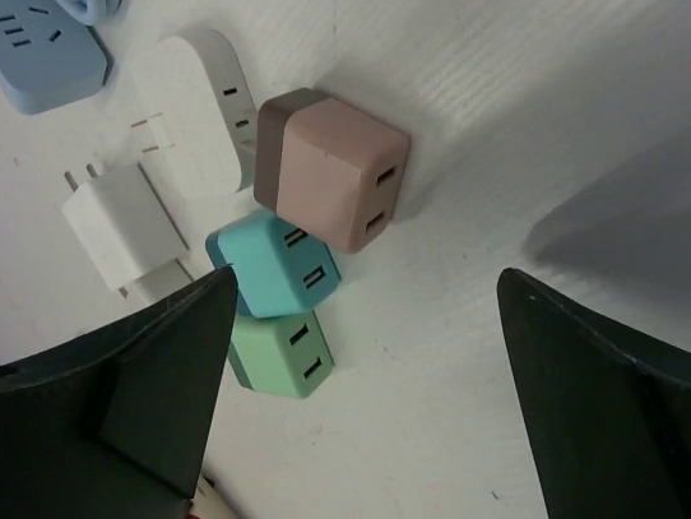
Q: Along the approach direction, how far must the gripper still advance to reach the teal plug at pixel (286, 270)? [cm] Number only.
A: 2.4
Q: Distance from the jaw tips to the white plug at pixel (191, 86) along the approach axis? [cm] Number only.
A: 7.9
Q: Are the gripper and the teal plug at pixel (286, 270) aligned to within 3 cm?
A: No.
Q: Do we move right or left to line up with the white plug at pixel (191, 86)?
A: left
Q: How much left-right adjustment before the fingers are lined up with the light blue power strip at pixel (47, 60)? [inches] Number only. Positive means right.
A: -5.7
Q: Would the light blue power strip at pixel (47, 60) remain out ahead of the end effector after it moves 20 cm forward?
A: No.
